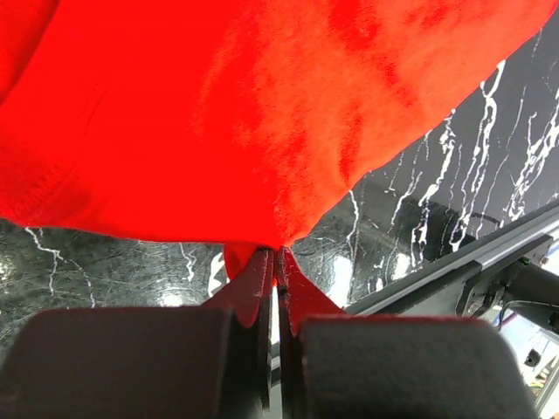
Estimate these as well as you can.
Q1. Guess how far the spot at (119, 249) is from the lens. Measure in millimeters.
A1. ~145 mm.

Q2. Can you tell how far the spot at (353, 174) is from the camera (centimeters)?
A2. ~17.9 cm.

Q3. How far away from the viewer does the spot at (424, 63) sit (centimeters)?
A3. ~16.7 cm.

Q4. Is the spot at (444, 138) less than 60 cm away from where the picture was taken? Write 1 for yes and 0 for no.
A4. 1

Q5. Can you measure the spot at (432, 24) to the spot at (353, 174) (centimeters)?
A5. ~7.9 cm.

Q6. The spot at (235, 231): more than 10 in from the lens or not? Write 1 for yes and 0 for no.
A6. 0

